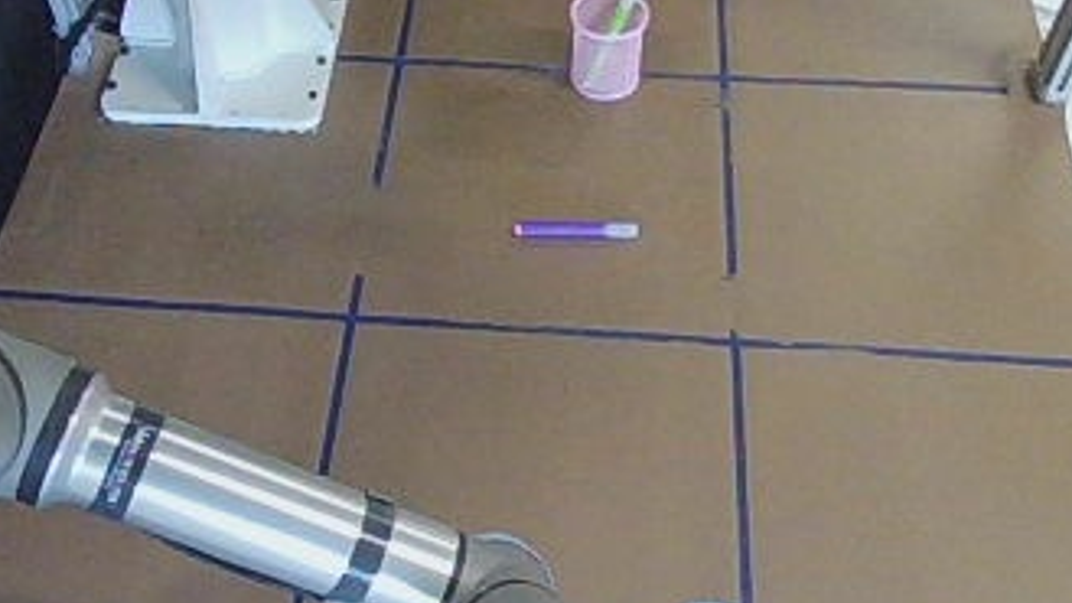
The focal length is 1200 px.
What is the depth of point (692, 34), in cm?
150.5
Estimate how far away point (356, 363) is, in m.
1.223
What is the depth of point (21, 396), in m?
0.706
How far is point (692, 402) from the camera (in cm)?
119.5
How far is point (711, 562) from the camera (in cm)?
109.3
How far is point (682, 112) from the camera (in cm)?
142.9
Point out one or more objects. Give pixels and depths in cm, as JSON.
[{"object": "purple highlighter pen", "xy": [522, 229], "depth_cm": 131.8}]
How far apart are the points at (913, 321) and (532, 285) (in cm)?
40.0
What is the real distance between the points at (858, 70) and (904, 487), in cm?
58.4
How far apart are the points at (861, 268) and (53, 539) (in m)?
0.862
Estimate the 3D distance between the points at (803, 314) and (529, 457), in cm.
33.7
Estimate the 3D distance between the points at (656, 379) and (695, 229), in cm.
20.7
